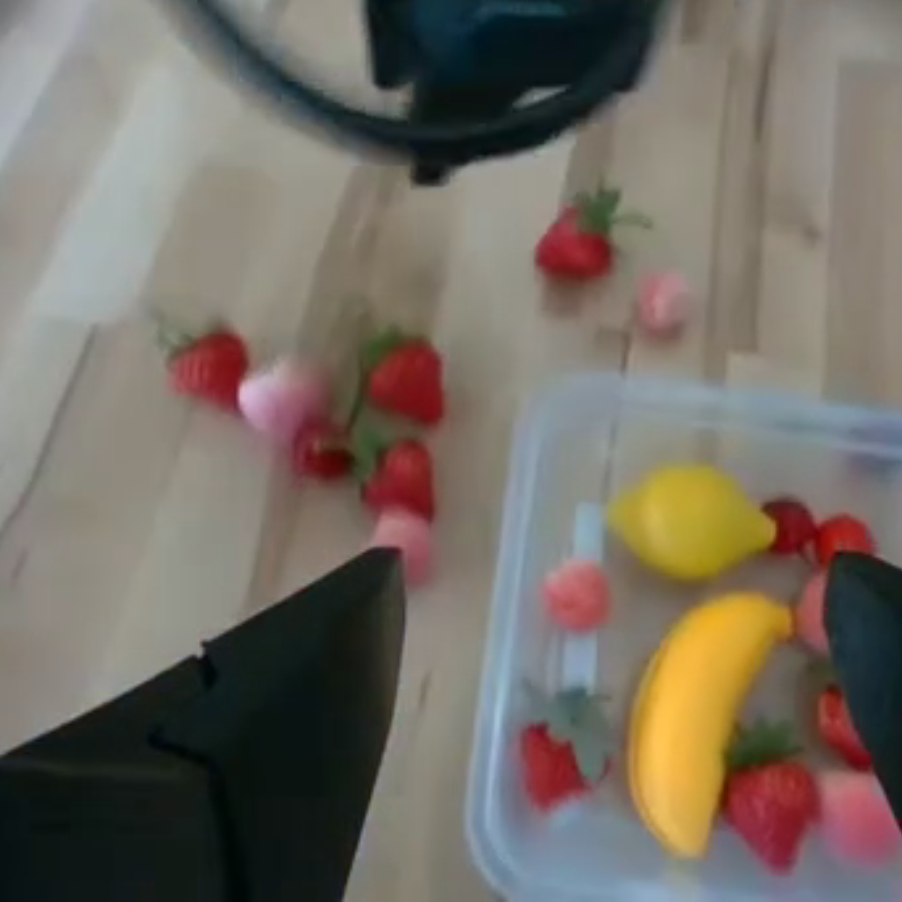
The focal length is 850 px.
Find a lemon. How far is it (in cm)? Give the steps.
Pixel: (687, 522)
Endpoints: (644, 477), (732, 565)
Apparent size = √((732 - 644)² + (565 - 477)²) = 124 px
Physical size ≈ 4.6 cm
Depth = focal length · physical size / apparent size = 850 · 4.6 / 124 = 31.5 cm
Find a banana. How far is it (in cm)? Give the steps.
Pixel: (724, 637)
Endpoints: (648, 827), (741, 592)
Apparent size = √((741 - 648)² + (827 - 592)²) = 253 px
Physical size ≈ 8.7 cm
Depth = focal length · physical size / apparent size = 850 · 8.7 / 253 = 29.2 cm
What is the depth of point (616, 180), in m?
0.420
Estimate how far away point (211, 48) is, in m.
0.435
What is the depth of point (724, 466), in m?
0.363
